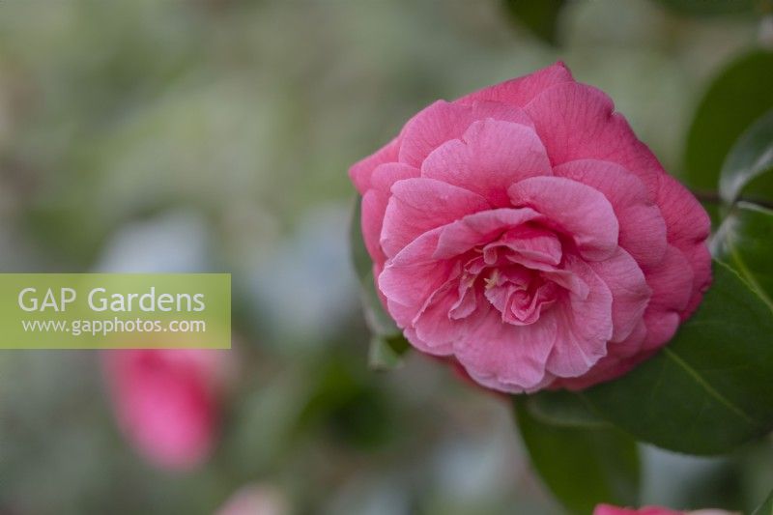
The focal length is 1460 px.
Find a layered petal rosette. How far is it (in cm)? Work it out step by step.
Position in the image: (532, 237)
Edge pixels: (356, 164), (698, 303)
Size in pixels = sqrt((698 - 356)^2 + (303 - 164)^2) = 369 px
True size ≈ 8.4 cm
Depth = focal length * true size / size in pixels = 1460 * 8.4 / 369 = 33.2 cm
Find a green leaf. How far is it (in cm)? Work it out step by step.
Position in the image: (581, 462)
Edge pixels: (518, 426), (637, 493)
Size in pixels = sqrt((637 - 518)^2 + (493 - 426)^2) = 137 px
True size ≈ 3.9 cm
Depth = focal length * true size / size in pixels = 1460 * 3.9 / 137 = 41.6 cm
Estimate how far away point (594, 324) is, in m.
0.33
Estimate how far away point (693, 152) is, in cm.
44.9
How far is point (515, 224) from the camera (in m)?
0.33
